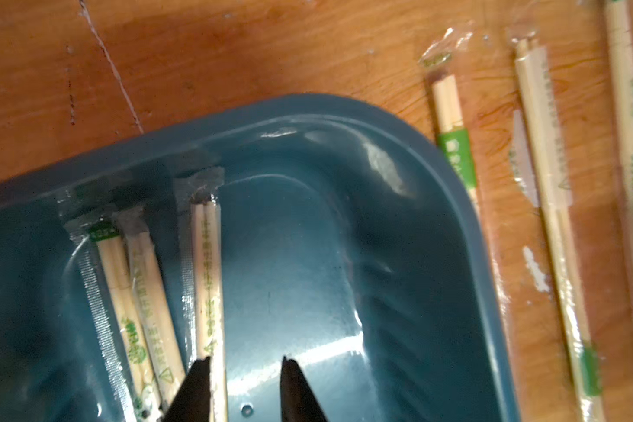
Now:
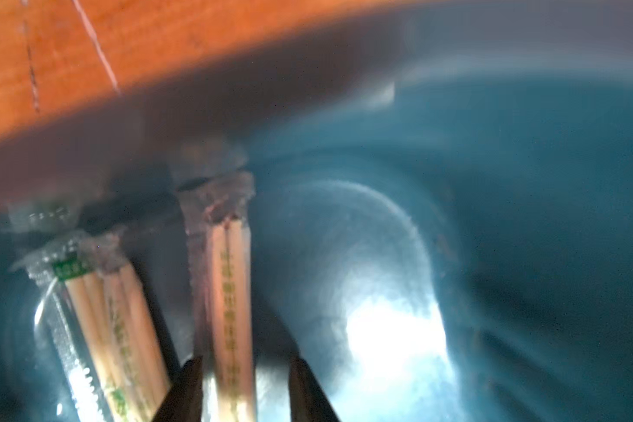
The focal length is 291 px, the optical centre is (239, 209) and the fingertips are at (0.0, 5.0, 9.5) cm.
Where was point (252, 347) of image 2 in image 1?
[221, 287]
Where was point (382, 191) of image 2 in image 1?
[304, 181]
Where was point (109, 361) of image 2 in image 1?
[126, 301]
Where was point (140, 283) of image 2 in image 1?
[152, 243]
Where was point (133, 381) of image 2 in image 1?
[145, 313]
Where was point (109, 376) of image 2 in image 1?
[125, 313]
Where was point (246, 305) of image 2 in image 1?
[218, 257]
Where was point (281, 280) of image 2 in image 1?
[242, 240]
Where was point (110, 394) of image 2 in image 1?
[125, 327]
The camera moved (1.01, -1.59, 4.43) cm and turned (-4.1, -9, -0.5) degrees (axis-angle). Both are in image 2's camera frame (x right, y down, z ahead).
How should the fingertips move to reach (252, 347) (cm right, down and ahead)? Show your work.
Match in image 1: (221, 287)
Lens distortion: small
Corrected for the turn = (221, 287) rotated by (4.1, 9, 0.5) degrees = (266, 265)
Shift in y = 265 − 347 = -82 px
Pixels from centre = 265 − 209 = 56 px
Depth = (focal length × move down − pixels from centre × move ahead) ÷ shift = (291 × (-1.59) − 56 × 4.43) ÷ (-82) = (-462.69 − 248.08) ÷ (-82) = -710.77 ÷ (-82) = 8.7 cm
Right of the camera ≈ 0.4 cm
Down from the camera ≈ 3.9 cm
Offset = (right, down, depth) − fingertips = (0.4, 3.9, 8.7) − (0.0, 5.0, 9.5) = (0.4, -1.1, -0.8) cm
Would closing now pinch that exact spot? maybe
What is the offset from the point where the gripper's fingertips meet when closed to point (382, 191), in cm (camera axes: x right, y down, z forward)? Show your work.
Match in image 1: (304, 181)
Lens distortion: small
Corrected for the turn = (304, 181) rotated by (4.1, 9, 0.5) degrees = (355, 159)
Shift in y = 159 − 191 = -32 px
Pixels from centre = 159 − 209 = -50 px
Depth = (focal length × move down − pixels from centre × move ahead) ÷ shift = (291 × (-1.59) − (-50) × 4.43) ÷ (-32) = (-462.69 − (-221.5)) ÷ (-32) = -241.19 ÷ (-32) = 7.5 cm
Right of the camera = (x − centre x) × depth ÷ focal length = (382 − 239) × 7.5 ÷ 291 = 3.7 cm
Down from the camera = (y − centre y) × depth ÷ focal length = (191 − 209) × 7.5 ÷ 291 = -0.5 cm
Offset = (right, down, depth) − fingertips = (3.7, -0.5, 7.5) − (0.0, 5.0, 9.5) = (3.7, -5.5, -2.0) cm
Would closing now pinch that exact spot? no
